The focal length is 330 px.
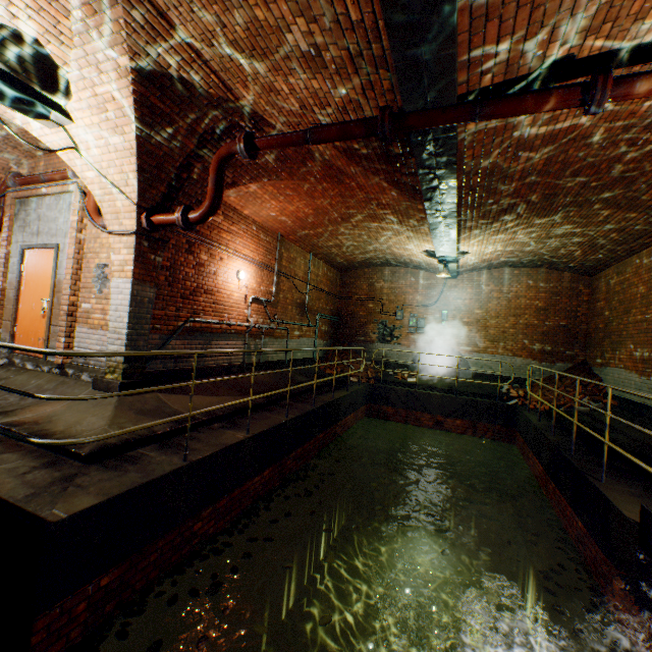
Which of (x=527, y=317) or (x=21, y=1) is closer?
(x=21, y=1)

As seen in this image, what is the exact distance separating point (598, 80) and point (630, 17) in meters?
0.55

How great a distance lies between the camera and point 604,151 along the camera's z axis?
4.90 meters

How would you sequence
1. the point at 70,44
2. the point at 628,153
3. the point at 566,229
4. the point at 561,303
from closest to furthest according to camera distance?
the point at 70,44 < the point at 628,153 < the point at 566,229 < the point at 561,303

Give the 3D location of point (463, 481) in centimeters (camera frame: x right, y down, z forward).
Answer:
(441, 500, 1049)

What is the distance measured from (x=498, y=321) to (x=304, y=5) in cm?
1190

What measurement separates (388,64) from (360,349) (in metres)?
11.6

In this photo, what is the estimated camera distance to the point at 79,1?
324cm

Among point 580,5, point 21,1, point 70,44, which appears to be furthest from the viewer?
point 70,44

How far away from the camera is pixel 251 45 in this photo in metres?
3.59

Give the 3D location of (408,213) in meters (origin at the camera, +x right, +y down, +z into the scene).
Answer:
(1.86, -2.55, 7.40)

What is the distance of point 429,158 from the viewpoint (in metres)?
4.66

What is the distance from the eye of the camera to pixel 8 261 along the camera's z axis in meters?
6.79

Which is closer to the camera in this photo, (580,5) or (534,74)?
(580,5)

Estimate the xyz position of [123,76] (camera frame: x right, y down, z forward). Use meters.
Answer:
(-2.40, -2.96, 3.87)

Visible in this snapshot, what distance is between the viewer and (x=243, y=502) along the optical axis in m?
5.07

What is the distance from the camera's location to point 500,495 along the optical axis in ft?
33.1

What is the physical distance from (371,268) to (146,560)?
12.6 m

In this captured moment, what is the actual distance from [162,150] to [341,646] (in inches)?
389

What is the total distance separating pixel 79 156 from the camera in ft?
16.4

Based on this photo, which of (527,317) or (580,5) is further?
(527,317)

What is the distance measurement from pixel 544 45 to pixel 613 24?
22.0 inches

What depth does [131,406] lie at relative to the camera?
5027 mm
